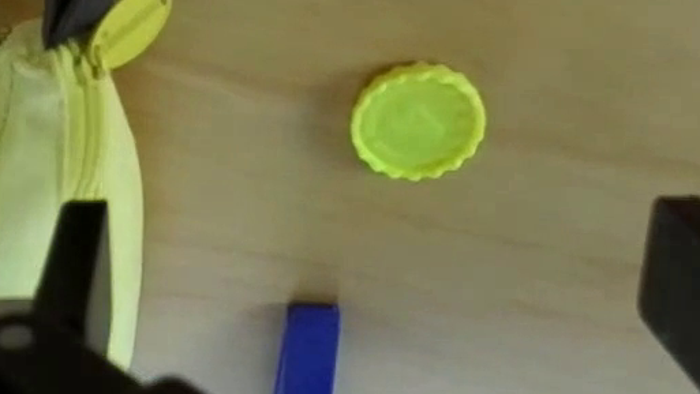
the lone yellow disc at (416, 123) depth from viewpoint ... 25.1 centimetres
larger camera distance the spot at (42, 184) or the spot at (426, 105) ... the spot at (426, 105)
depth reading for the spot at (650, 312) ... 17.0 centimetres
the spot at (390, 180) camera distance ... 26.8 centimetres
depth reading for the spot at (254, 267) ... 28.7 centimetres
